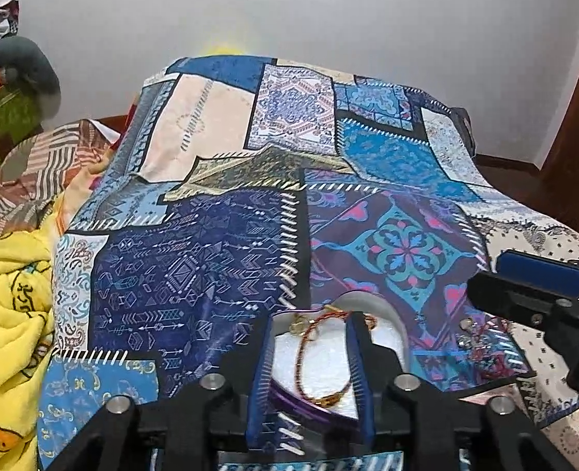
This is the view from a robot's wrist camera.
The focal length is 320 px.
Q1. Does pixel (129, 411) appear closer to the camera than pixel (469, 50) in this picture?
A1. yes

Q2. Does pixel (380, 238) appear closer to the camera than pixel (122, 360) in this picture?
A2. no

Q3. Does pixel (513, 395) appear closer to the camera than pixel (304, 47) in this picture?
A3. yes

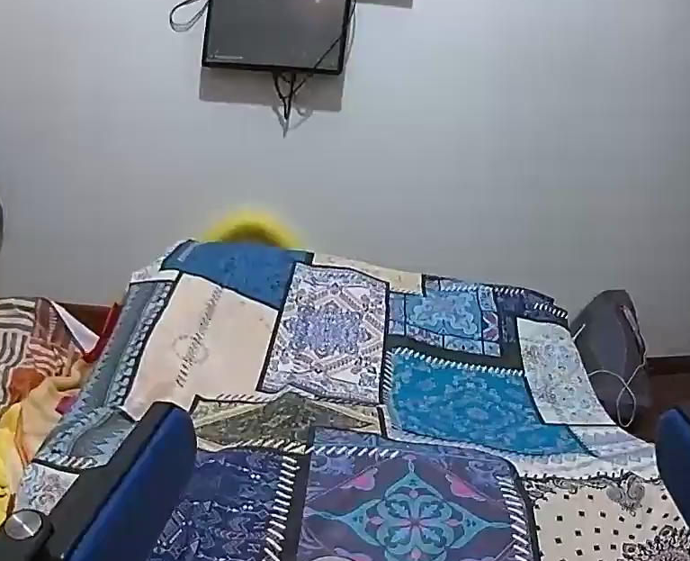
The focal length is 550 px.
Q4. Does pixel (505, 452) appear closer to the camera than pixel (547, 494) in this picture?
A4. no

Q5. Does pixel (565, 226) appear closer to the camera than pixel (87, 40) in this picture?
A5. no

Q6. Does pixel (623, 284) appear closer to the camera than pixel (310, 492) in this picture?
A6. no

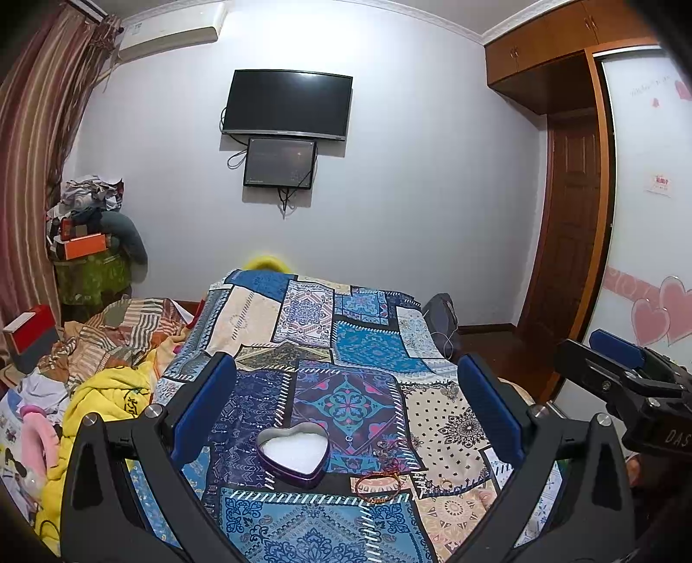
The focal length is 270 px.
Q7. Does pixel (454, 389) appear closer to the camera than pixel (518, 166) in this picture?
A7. yes

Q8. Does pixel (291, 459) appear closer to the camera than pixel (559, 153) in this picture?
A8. yes

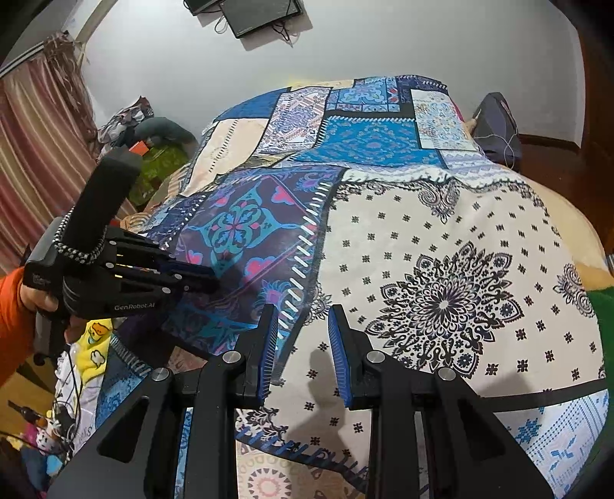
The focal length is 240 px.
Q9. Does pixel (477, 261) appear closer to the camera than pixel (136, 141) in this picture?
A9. yes

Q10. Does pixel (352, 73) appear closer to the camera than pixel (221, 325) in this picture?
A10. no

